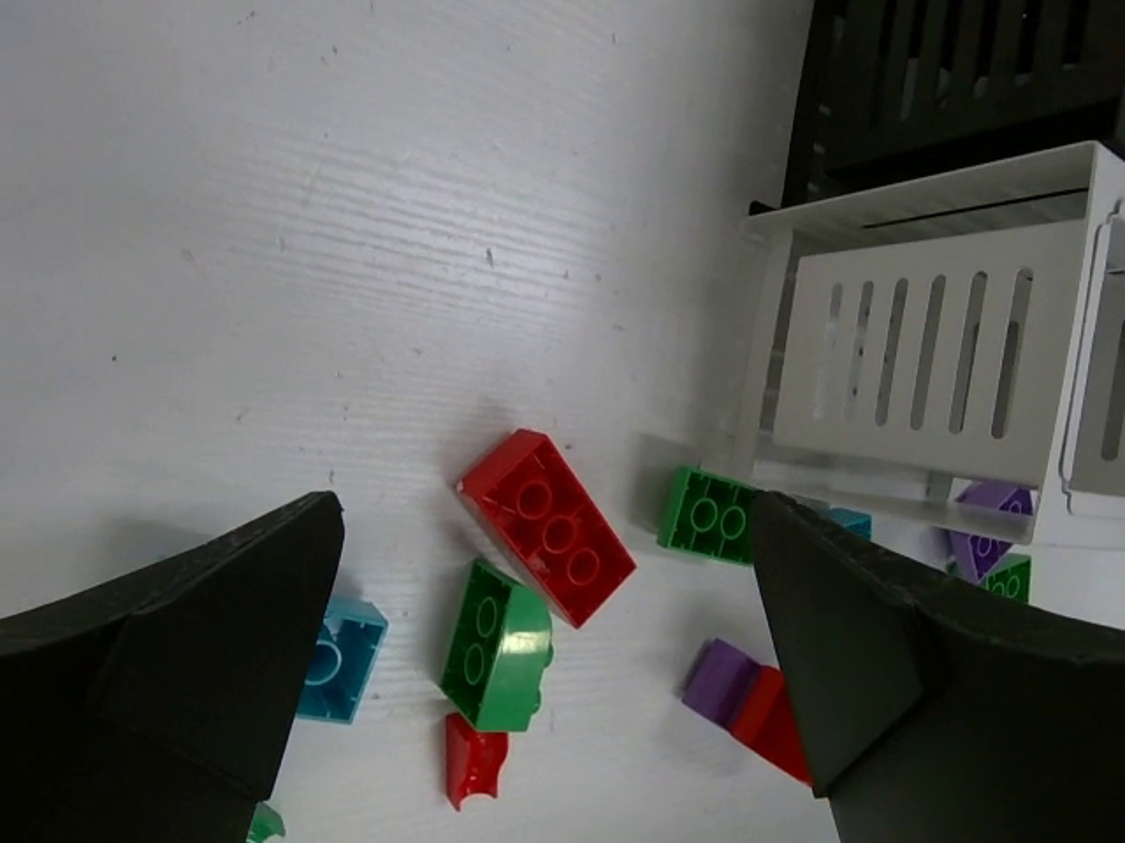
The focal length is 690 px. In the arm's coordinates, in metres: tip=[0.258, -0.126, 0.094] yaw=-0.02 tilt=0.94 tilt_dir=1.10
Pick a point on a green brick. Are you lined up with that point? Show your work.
Green brick: at (503, 641)
Spot straight below the gripper: (413, 464)
Gap right in the picture ≈ 0.018 m
Gap up in the picture ≈ -0.054 m
Picture right, in the arm's axes = (cos(yaw), sin(yaw)) = (cos(-0.02), sin(-0.02)) = (1.000, -0.020)
Picture up, in the arm's axes = (-sin(yaw), cos(yaw)) = (0.020, 1.000)
Move = gap right · picture right + gap up · picture up = 0.018 · (1.000, -0.020) + (-0.054) · (0.020, 1.000) = (0.017, -0.054) m
Target = tip + move = (0.258, -0.126) + (0.017, -0.054) = (0.275, -0.180) m
Distance to move = √(0.017² + (-0.054)²) = 0.057 m
Lined up (within 0.02 m)? 0.057 ≥ 0.02, so no
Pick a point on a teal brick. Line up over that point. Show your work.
Teal brick: at (338, 659)
Spot straight below the gripper: (413, 464)
Gap right in the picture ≈ -0.030 m
Gap up in the picture ≈ -0.052 m
Picture right, in the arm's axes = (cos(yaw), sin(yaw)) = (cos(-0.02), sin(-0.02)) = (1.000, -0.020)
Picture up, in the arm's axes = (-sin(yaw), cos(yaw)) = (0.020, 1.000)
Move = gap right · picture right + gap up · picture up = -0.030 · (1.000, -0.020) + (-0.052) · (0.020, 1.000) = (-0.031, -0.051) m
Target = tip + move = (0.258, -0.126) + (-0.031, -0.051) = (0.227, -0.177) m
Distance to move = √((-0.031)² + (-0.051)²) = 0.060 m
Lined up before the move (within 0.02 m)? 0.060 ≥ 0.02, so no
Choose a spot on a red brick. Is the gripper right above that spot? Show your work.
Red brick: at (549, 524)
Spot straight below the gripper: (413, 464)
Gap right in the picture ≈ 0.039 m
Gap up in the picture ≈ -0.020 m
Picture right, in the arm's axes = (cos(yaw), sin(yaw)) = (cos(-0.02), sin(-0.02)) = (1.000, -0.020)
Picture up, in the arm's axes = (-sin(yaw), cos(yaw)) = (0.020, 1.000)
Move = gap right · picture right + gap up · picture up = 0.039 · (1.000, -0.020) + (-0.020) · (0.020, 1.000) = (0.039, -0.021) m
Target = tip + move = (0.258, -0.126) + (0.039, -0.021) = (0.297, -0.147) m
Distance to move = √(0.039² + (-0.021)²) = 0.044 m
Lined up (within 0.02 m)? 0.044 ≥ 0.02, so no
